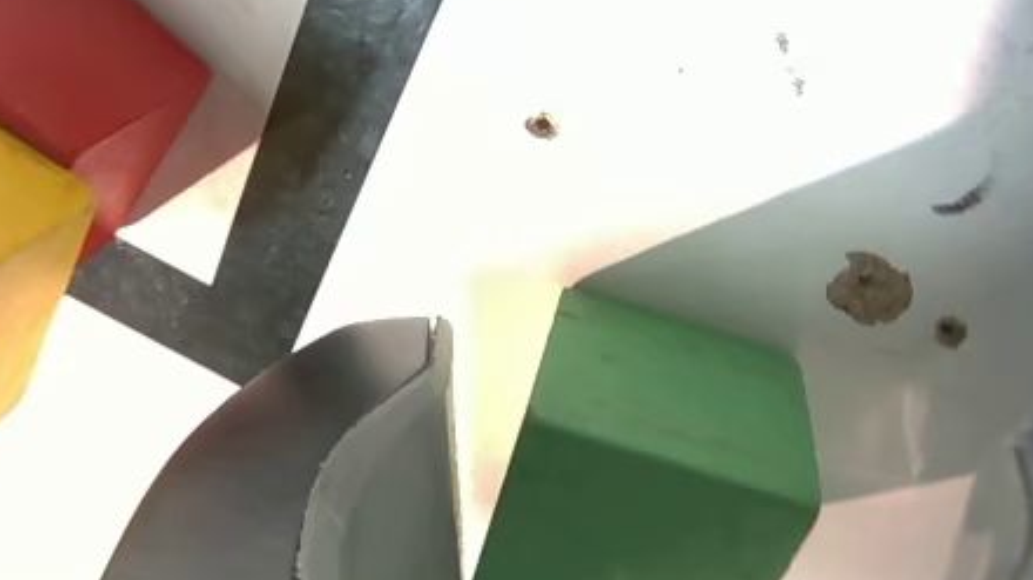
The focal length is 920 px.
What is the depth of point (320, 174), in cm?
15.0
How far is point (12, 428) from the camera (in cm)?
20.0
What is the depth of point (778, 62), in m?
0.125
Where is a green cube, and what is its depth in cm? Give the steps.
Pixel: (663, 489)
Edges: (517, 449), (804, 538)
Apparent size = √((804 - 517)² + (538 - 449)²) = 300 px
True size ≈ 3.8 cm
Depth = focal length · true size / apparent size = 920 · 3.8 / 300 = 11.7 cm
